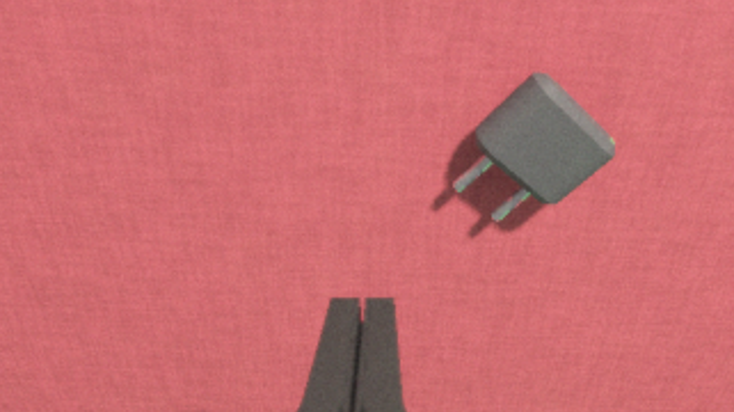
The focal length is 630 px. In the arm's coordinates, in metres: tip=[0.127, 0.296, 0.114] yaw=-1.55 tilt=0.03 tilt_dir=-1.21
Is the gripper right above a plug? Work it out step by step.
Plug: pixel (538, 145)
Spot straight below the gripper: (375, 87)
Error right in the image ≈ 0.052 m
Error up in the image ≈ -0.013 m
Image right, in the arm's axes = (cos(yaw), sin(yaw)) = (cos(-1.55), sin(-1.55)) = (0.021, -1.000)
Image up, in the arm's axes = (-sin(yaw), cos(yaw)) = (1.000, 0.021)
Move = error right × image right + error up × image up = 0.052 × (0.021, -1.000) + (-0.013) × (1.000, 0.021) = (-0.012, -0.052) m
Goal = tip + move = (0.127, 0.296) + (-0.012, -0.052) = (0.115, 0.244) m
Distance to move = √((-0.012)² + (-0.052)²) = 0.053 m
Lined up (within 0.02 m)? 0.053 ≥ 0.02, so no
